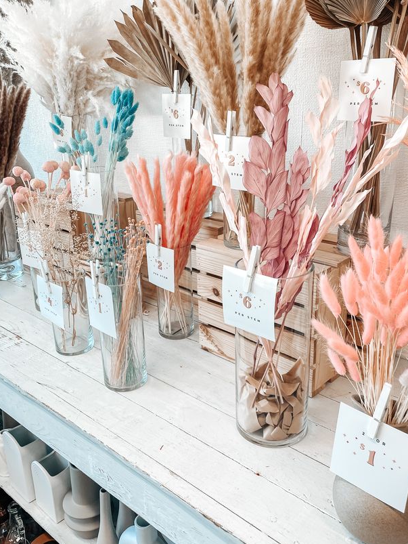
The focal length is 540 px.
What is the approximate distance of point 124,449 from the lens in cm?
96

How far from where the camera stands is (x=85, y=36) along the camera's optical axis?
142 centimetres

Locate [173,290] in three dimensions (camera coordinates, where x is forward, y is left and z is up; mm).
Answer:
(1225, 69, -43)

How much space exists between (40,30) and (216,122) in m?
0.64

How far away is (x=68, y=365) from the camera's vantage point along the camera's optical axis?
4.10ft

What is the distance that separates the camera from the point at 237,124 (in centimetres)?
110

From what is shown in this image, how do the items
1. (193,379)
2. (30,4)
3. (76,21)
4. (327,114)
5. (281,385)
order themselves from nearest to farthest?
(327,114) < (281,385) < (193,379) < (76,21) < (30,4)

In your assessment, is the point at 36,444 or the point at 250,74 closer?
the point at 250,74

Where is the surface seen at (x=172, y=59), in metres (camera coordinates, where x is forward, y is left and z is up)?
(1.27, 0.08, 0.50)

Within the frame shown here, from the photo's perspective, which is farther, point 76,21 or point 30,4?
point 30,4

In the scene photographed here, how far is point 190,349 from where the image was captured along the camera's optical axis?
129cm

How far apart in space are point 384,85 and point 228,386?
655 mm

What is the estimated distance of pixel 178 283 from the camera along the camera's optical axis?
1304 millimetres

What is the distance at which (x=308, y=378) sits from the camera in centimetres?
97

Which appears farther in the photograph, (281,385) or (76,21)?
(76,21)

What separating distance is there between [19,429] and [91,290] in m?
0.62

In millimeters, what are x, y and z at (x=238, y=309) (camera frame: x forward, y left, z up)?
(891, -57, -63)

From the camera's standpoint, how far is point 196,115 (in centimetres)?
87

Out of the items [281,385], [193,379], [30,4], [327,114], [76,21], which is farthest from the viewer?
[30,4]

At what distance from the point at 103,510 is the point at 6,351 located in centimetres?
44

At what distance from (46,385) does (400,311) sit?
81 cm

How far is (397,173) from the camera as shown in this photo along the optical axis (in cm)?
110

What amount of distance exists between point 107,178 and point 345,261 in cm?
63
